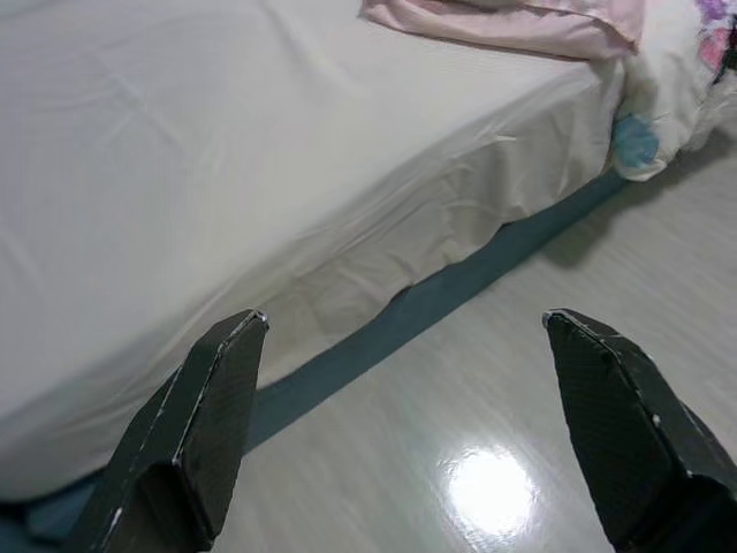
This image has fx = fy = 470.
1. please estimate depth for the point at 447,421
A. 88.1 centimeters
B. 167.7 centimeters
A
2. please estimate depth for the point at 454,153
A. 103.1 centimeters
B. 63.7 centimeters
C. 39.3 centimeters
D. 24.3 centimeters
B
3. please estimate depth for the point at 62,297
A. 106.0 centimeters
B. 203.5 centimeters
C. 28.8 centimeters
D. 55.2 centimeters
D
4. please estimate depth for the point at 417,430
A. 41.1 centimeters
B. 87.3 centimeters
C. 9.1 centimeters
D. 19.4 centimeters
B
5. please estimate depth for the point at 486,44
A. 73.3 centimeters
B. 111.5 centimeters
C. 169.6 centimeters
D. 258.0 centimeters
A
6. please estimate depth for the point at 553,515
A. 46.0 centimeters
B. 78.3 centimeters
B
